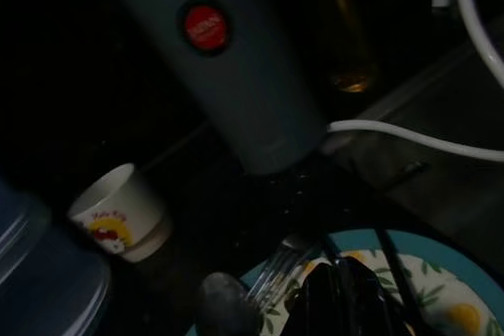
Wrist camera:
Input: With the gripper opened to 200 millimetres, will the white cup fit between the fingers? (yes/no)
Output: Yes
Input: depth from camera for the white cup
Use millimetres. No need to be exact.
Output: 402
